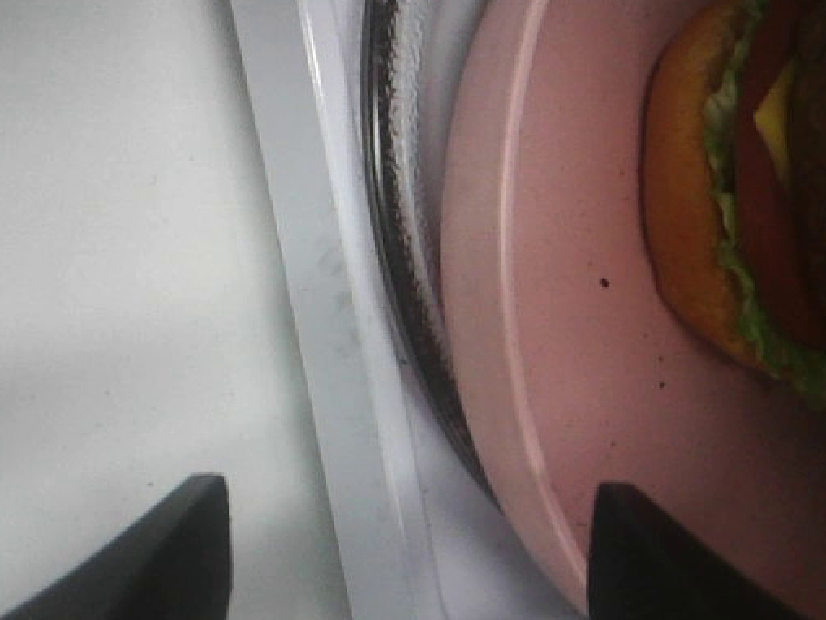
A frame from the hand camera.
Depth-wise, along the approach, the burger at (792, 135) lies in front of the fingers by 9 centimetres.
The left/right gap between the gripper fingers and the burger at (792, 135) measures 9 centimetres to the right.
